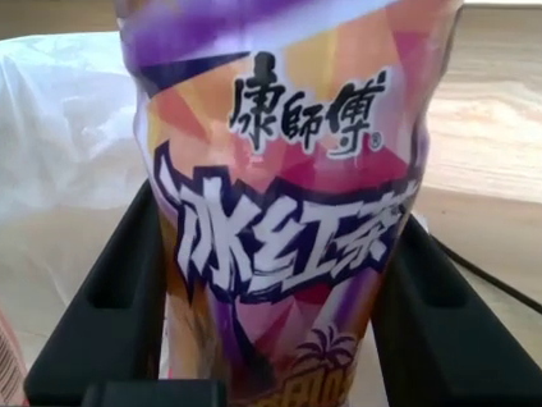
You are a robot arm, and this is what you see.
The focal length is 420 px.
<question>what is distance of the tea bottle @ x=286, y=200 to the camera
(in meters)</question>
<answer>~0.067 m</answer>
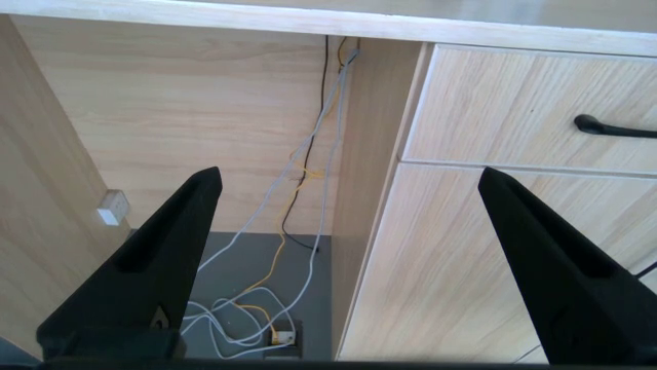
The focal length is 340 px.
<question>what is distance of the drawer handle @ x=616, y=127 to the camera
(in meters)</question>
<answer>~0.311 m</answer>
